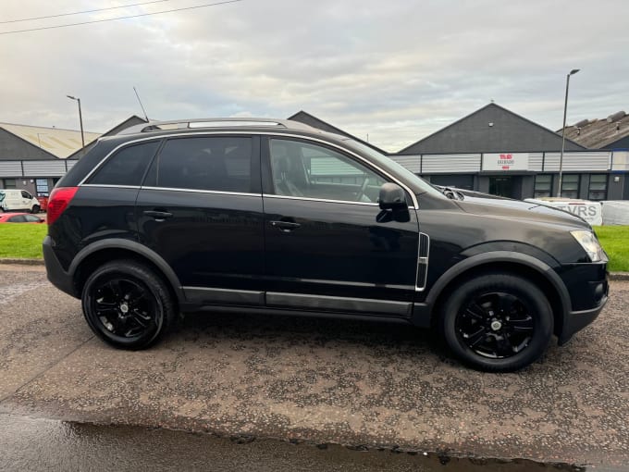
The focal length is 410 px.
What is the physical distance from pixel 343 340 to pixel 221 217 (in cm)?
156

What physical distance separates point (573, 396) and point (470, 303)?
893 mm

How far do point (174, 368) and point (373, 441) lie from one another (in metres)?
1.70

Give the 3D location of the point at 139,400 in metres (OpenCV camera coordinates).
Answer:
(-1.21, 1.13, 2.83)

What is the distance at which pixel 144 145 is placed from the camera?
11.5 feet

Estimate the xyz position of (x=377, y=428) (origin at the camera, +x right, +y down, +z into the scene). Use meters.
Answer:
(0.39, 1.17, 2.50)

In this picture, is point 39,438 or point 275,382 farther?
point 275,382

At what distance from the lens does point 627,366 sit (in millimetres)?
3203

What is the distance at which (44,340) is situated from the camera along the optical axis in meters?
3.85

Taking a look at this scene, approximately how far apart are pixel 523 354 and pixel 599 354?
2.87 feet

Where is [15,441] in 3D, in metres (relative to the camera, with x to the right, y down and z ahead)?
(-1.75, 1.21, 2.41)

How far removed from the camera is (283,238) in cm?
318

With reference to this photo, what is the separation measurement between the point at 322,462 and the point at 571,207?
15702 mm

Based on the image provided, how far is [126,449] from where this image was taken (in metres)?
2.35

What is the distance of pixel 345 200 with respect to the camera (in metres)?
3.17

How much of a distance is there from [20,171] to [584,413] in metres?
48.6

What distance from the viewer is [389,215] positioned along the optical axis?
9.98 ft

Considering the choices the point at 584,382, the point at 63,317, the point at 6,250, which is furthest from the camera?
the point at 6,250

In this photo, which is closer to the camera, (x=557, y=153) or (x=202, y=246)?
(x=202, y=246)

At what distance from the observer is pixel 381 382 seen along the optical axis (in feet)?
9.90

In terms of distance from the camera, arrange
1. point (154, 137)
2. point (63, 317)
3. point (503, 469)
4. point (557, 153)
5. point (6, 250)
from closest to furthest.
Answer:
point (503, 469)
point (154, 137)
point (63, 317)
point (6, 250)
point (557, 153)

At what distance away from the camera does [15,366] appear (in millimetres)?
3352
